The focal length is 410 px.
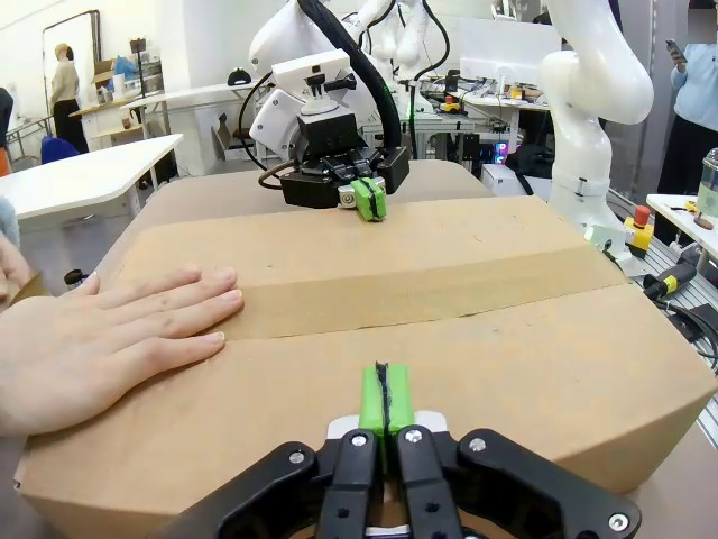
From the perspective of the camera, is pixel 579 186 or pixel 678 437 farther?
pixel 579 186

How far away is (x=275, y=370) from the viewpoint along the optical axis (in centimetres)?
18.4

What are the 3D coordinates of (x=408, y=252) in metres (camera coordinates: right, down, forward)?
(0.035, -0.015, 0.272)

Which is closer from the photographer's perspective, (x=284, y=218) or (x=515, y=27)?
(x=284, y=218)

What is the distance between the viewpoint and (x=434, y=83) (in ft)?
8.06

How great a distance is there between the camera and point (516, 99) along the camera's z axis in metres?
2.02

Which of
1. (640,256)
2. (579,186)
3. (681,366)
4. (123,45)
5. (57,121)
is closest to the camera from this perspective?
(681,366)

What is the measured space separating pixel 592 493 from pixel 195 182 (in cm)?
79.6

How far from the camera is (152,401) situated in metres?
0.16

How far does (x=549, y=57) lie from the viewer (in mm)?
613

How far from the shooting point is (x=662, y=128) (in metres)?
2.48

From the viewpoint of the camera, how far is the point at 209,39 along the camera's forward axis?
3.42 m

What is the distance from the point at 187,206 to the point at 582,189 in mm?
674

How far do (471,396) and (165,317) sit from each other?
0.15 meters

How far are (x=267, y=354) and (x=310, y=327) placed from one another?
0.03 m

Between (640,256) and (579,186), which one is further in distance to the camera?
(640,256)

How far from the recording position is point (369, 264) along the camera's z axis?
0.850 feet

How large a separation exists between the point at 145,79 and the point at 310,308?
14.203 ft

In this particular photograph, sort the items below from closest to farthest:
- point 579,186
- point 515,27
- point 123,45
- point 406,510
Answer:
point 406,510 → point 579,186 → point 515,27 → point 123,45

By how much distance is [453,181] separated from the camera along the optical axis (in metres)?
0.69

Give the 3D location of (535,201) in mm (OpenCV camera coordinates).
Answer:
(162, -66, 341)

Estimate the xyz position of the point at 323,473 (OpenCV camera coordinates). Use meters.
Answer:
(-0.009, 0.052, 0.097)

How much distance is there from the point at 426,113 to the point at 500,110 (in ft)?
1.43
